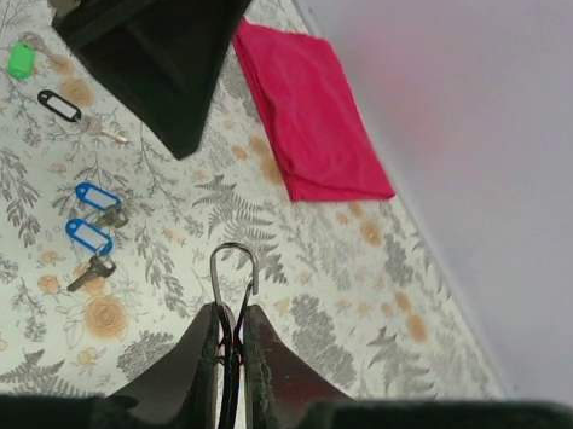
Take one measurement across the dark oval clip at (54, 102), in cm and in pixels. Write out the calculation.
True size ≈ 4.9 cm
Edge pixels: (39, 92), (78, 118)
Apparent size = sqrt((78 - 39)^2 + (118 - 92)^2) = 47 px
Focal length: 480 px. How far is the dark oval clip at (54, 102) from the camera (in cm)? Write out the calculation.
Depth = focal length * true size / apparent size = 480 * 4.9 / 47 = 50.0 cm
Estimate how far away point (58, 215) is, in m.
0.45
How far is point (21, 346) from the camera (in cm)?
38.7
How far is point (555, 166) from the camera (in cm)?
60.6
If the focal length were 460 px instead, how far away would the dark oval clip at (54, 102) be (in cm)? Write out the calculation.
Depth = focal length * true size / apparent size = 460 * 4.9 / 47 = 48.0 cm
